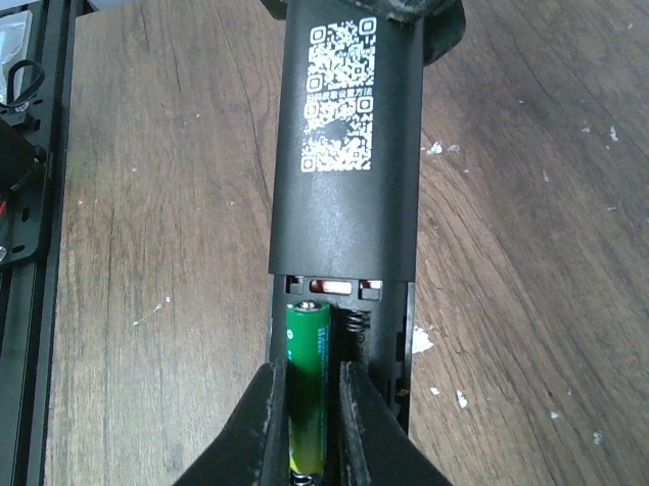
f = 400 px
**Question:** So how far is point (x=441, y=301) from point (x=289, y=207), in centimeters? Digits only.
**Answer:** 19.8

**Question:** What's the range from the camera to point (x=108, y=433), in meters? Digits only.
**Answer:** 0.261

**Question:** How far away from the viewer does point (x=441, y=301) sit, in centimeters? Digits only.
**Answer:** 27.3

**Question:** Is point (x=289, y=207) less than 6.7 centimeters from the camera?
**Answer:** no

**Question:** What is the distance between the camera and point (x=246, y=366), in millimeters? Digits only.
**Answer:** 269

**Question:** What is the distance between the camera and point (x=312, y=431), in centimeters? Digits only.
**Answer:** 8.8

